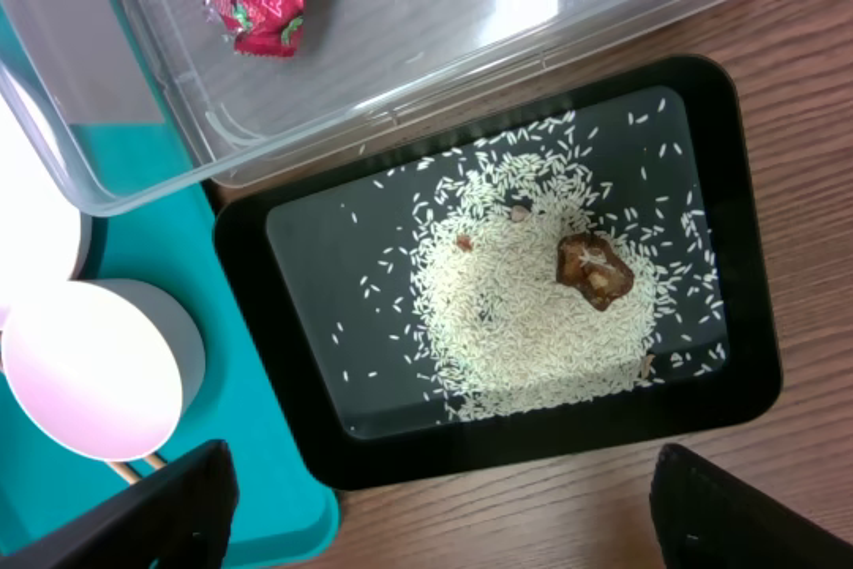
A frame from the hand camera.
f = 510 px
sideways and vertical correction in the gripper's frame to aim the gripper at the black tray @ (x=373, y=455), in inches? 1.8 to the left and 6.8 down
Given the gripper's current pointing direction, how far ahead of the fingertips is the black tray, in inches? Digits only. 7.4
